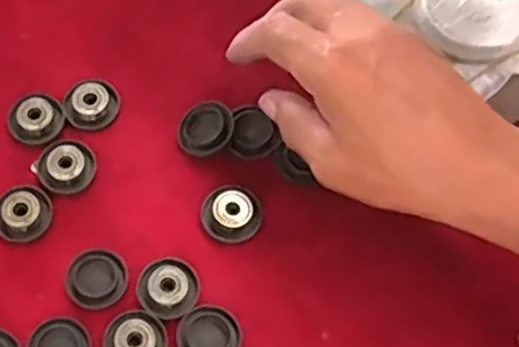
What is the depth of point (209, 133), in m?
0.402
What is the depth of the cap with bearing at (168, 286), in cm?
38.0
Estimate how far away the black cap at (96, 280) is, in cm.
38.3
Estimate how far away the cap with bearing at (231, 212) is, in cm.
39.3
